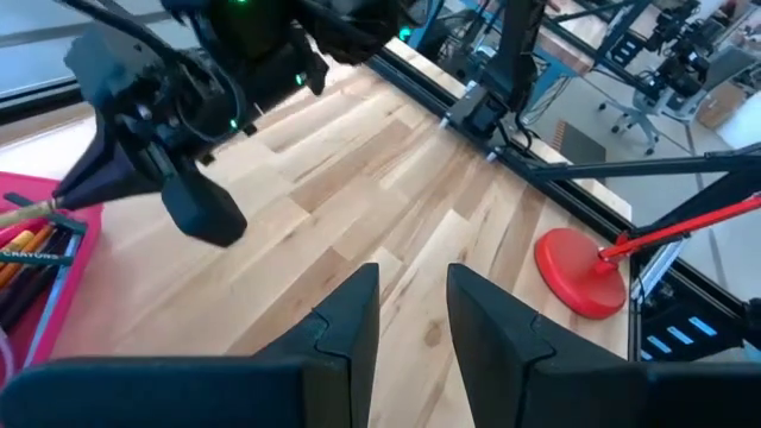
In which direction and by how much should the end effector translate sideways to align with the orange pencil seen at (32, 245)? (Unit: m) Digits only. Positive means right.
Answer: -0.296
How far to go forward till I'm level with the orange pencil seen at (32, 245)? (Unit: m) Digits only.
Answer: 0.185
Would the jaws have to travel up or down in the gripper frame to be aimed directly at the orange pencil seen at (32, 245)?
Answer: down
